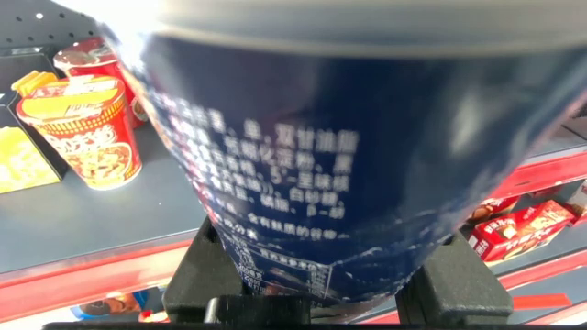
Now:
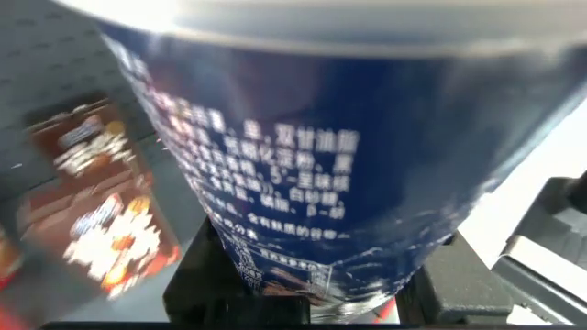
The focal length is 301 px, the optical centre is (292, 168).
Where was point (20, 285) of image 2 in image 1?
[143, 133]
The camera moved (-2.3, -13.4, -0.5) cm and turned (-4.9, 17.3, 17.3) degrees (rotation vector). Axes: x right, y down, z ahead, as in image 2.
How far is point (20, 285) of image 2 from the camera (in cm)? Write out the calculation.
Match in image 1: (143, 133)
Lens distortion: small
With the camera's turn undone = (143, 133) rotated by (4.9, -17.3, -17.3) degrees = (-5, 169)
Shift in y = 169 − 285 = -116 px
Pixels from centre = 169 − 168 = 1 px
Depth = (focal length × move down − pixels from centre × move ahead) / shift = (301 × (-13.4) − 1 × (-0.5)) / (-116) = (-4033.4 − (-0.5)) / (-116) = -4032.9 / (-116) = 34.8 cm
